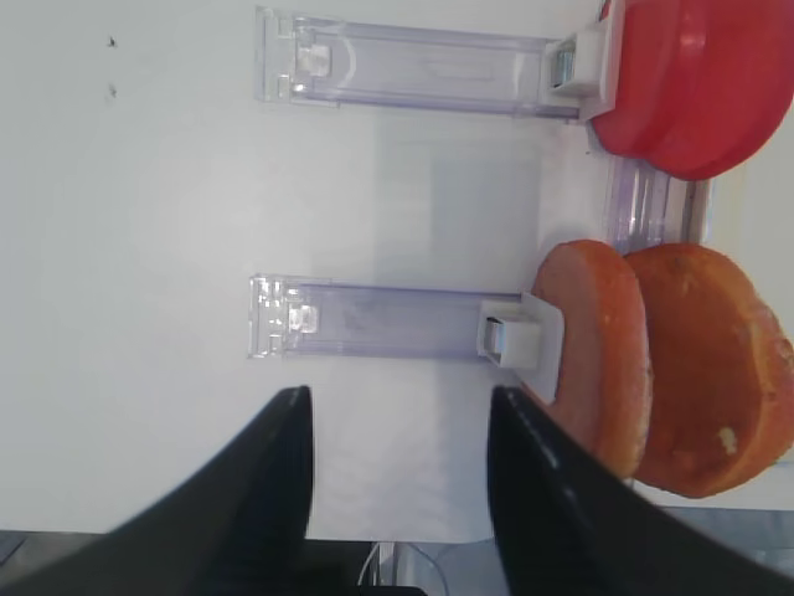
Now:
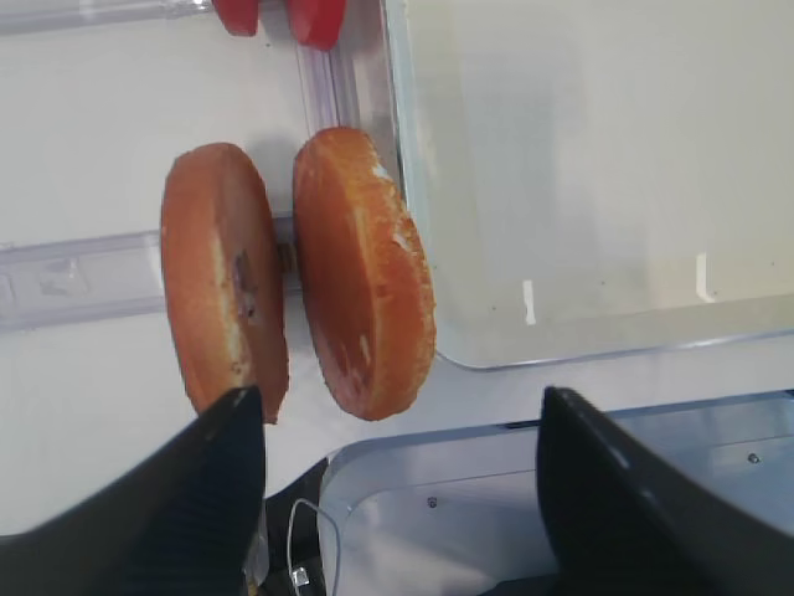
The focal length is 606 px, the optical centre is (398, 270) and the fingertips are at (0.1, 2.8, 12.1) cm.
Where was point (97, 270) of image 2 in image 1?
[400, 315]
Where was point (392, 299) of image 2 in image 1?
[777, 405]
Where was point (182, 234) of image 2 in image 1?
[621, 324]
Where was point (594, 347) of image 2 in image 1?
out of view
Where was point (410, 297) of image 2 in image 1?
[789, 406]
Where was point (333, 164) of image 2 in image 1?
[717, 282]
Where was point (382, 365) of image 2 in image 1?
[748, 457]
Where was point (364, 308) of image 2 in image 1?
[743, 407]
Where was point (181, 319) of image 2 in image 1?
[612, 394]
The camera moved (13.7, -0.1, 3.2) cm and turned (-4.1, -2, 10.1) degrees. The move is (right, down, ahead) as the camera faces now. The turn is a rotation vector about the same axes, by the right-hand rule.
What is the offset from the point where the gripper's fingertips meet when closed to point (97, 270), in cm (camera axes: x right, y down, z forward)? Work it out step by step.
Same point in image 1: (400, 315)
Lens distortion: small
Corrected for the turn = (400, 315) rotated by (4.1, 2, -10.1) degrees = (425, 269)
Disparity in x = 425 - 97 = 328 px
Pixels from centre = 425 - 398 = 27 px
Depth = (focal length × move right - pixels from centre × move ahead) / disparity = (606 × 13.7 - 27 × 3.2) / 328 = (8302.2 - 86.4) / 328 = 8215.8 / 328 = 25.0 cm
Right of the camera = (x - centre x) × depth / focal length = (97 - 398) × 25.0 / 606 = -12.4 cm
Down from the camera = (y - centre y) × depth / focal length = (270 - 270) × 25.0 / 606 = 0.0 cm
Offset = (right, down, depth) - fingertips = (-12.4, 0.0, 25.0) - (0.1, 2.8, 12.1) = (-12.5, -2.8, 12.9) cm
If I closed now, would that point be between the fingertips? no
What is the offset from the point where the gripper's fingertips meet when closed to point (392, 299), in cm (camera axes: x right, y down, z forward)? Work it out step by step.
Same point in image 1: (777, 405)
Lens distortion: small
Corrected for the turn = (777, 405) rotated by (4.1, 2, -10.1) degrees = (818, 292)
Disparity in x = 818 - 392 = 426 px
Pixels from centre = 818 - 398 = 420 px
Depth = (focal length × move right - pixels from centre × move ahead) / disparity = (606 × 13.7 - 420 × 3.2) / 426 = (8302.2 - 1344) / 426 = 6958.2 / 426 = 16.3 cm
Right of the camera = (x - centre x) × depth / focal length = (392 - 398) × 16.3 / 606 = -0.2 cm
Down from the camera = (y - centre y) × depth / focal length = (299 - 270) × 16.3 / 606 = 0.8 cm
Offset = (right, down, depth) - fingertips = (-0.2, 0.8, 16.3) - (0.1, 2.8, 12.1) = (-0.3, -2.0, 4.2) cm
If I closed now, would that point be between the fingertips? no
